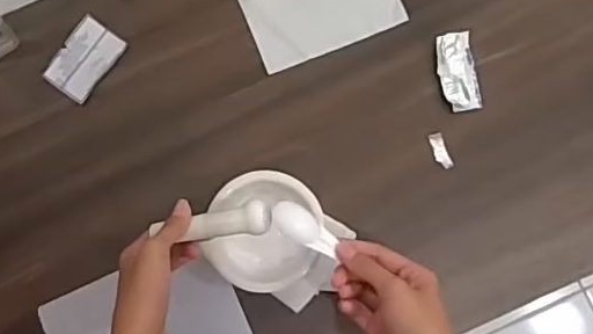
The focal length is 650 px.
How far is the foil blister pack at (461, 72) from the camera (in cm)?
59.2
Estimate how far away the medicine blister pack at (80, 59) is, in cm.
62.0
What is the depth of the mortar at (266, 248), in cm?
56.0
